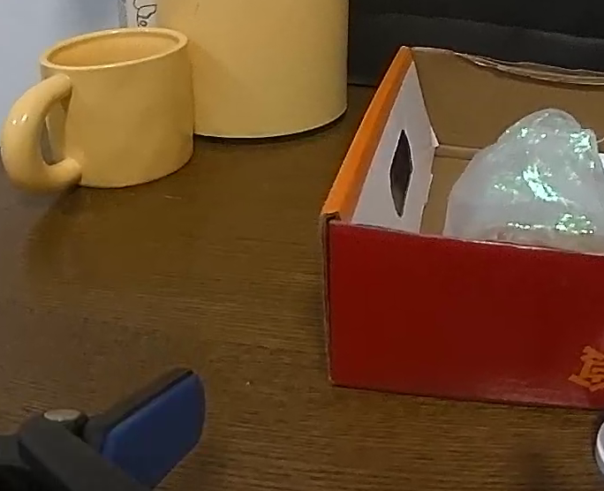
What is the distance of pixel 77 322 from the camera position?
0.280 meters

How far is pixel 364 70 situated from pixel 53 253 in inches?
12.97

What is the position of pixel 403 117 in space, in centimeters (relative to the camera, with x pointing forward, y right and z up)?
(33.3, 5.1, 6.6)

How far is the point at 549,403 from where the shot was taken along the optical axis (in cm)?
22.3

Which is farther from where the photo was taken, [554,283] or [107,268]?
[107,268]

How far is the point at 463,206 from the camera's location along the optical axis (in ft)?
0.686

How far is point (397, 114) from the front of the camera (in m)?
0.321

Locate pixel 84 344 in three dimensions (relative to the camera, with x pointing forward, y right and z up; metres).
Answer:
(0.268, -0.093, -0.042)

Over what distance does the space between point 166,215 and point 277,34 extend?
0.143 m

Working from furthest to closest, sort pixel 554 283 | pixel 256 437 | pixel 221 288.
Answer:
1. pixel 221 288
2. pixel 256 437
3. pixel 554 283

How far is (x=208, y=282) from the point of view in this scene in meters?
0.305

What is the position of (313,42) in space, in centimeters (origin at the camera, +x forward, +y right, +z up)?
(43.2, 0.6, 13.6)

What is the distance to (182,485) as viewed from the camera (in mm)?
206

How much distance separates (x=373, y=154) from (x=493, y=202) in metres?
0.076

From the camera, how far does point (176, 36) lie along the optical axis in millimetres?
408

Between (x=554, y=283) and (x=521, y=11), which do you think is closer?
(x=554, y=283)

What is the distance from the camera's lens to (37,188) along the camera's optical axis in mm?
354

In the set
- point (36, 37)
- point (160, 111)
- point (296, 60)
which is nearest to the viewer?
point (160, 111)

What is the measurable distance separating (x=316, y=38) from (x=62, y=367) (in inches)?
11.03

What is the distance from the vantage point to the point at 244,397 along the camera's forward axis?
24.1cm

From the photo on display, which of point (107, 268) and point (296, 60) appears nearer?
point (107, 268)

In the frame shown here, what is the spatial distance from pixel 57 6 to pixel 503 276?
0.697 m

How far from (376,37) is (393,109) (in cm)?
25.4
